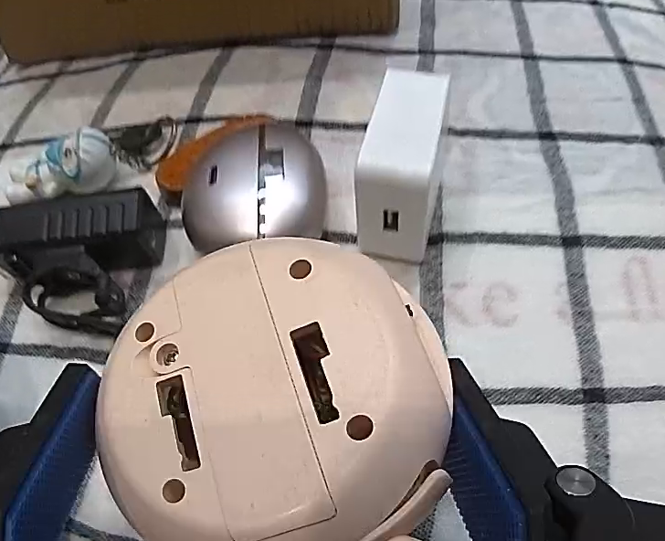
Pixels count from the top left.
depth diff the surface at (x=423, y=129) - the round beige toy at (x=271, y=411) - 7.7cm
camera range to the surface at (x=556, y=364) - 16.6cm
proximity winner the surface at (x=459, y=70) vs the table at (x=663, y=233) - the table at (x=663, y=233)
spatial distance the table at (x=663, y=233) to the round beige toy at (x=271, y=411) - 17.2cm
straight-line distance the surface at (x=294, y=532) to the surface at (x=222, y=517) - 1.2cm
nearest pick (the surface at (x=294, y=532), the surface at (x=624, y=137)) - the surface at (x=294, y=532)
